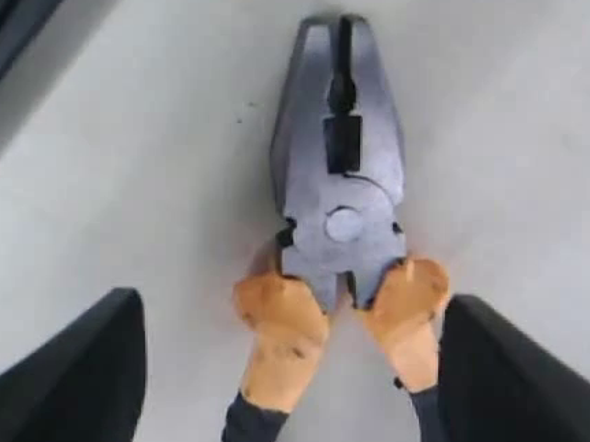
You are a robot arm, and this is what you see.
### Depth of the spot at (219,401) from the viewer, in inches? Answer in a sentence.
The distance from the camera to the spot at (219,401) is 6.9 inches.

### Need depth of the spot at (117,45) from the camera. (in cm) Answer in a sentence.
The depth of the spot at (117,45) is 12.9 centimeters.

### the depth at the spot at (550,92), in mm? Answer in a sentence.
The spot at (550,92) appears at a camera distance of 147 millimeters.

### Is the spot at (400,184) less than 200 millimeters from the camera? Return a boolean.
True

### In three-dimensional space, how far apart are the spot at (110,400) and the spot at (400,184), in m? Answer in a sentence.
The distance from the spot at (110,400) to the spot at (400,184) is 0.068 meters.

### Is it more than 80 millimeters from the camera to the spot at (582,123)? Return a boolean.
True

